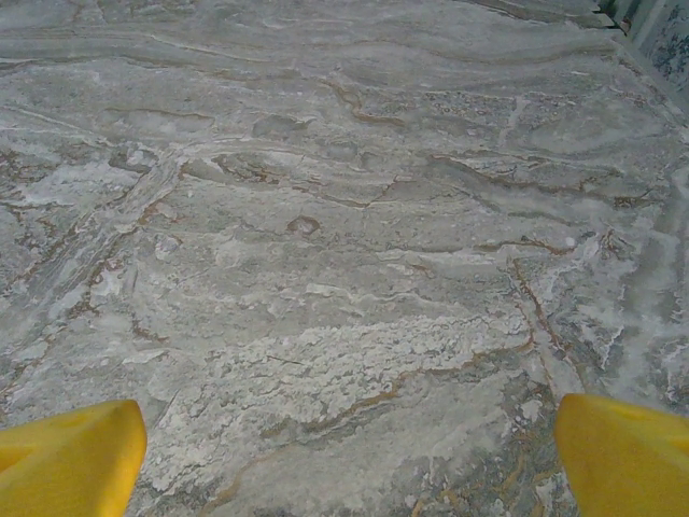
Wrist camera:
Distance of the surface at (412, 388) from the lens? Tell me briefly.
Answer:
It's about 15.3 cm away.
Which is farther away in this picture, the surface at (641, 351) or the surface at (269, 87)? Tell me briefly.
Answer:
The surface at (269, 87).
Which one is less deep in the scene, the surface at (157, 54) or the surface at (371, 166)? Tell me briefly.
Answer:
The surface at (371, 166) is closest.
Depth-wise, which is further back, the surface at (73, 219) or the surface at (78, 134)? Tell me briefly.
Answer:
I'd go with the surface at (78, 134).
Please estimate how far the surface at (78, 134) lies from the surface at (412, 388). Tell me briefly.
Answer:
About 22.9 cm apart.
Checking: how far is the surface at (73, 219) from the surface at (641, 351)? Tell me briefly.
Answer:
Roughly 25.4 cm in a straight line.
